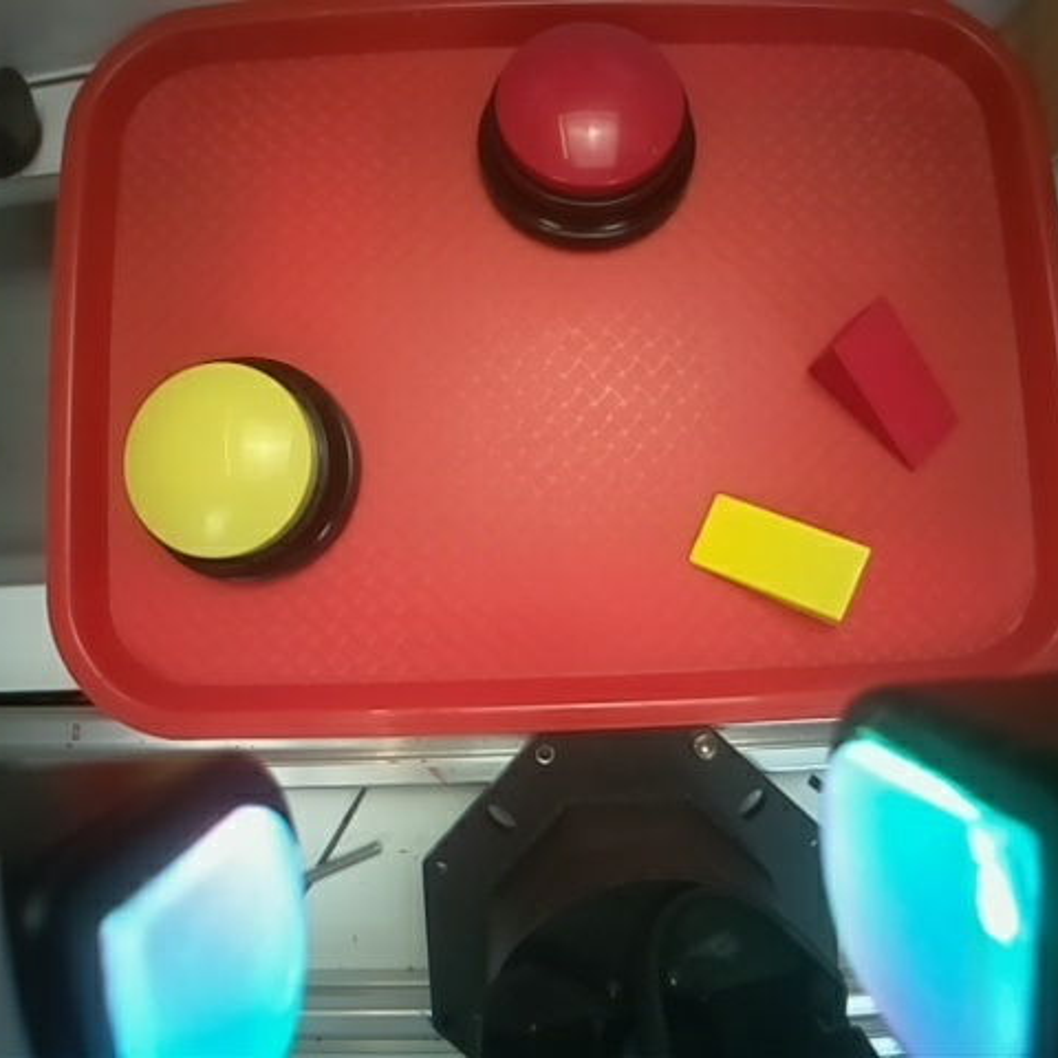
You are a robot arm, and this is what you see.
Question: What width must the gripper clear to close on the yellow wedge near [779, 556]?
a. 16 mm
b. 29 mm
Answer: b.

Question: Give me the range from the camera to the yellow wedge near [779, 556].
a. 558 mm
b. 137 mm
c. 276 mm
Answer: c.

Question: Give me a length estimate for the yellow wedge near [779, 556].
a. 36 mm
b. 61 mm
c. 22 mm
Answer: b.

